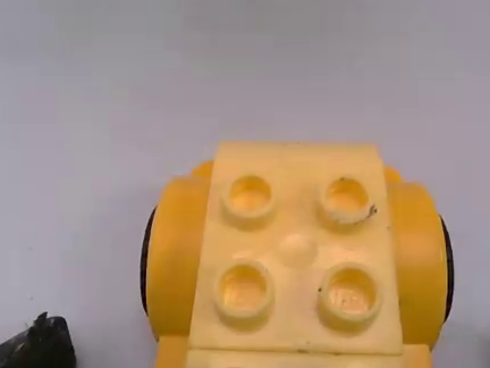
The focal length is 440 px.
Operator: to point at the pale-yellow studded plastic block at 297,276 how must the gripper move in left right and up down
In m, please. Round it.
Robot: Right 0.00 metres, up 0.03 metres
